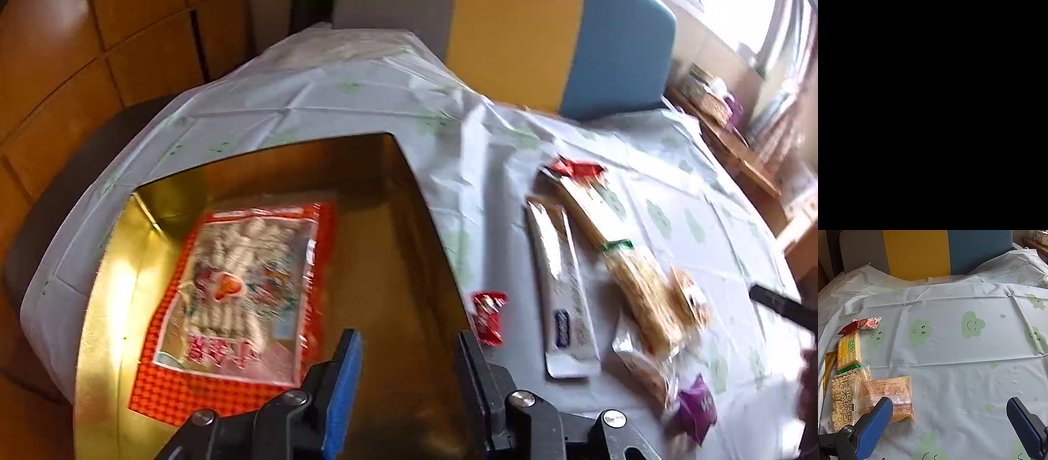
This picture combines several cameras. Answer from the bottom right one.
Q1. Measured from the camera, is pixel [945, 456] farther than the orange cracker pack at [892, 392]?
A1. no

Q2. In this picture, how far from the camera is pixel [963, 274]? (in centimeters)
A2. 77.5

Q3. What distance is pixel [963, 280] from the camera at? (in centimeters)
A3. 61.1

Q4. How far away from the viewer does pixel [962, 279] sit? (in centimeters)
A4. 67.6

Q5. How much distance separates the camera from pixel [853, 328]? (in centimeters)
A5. 28.0

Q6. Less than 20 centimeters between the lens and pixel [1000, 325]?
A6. no

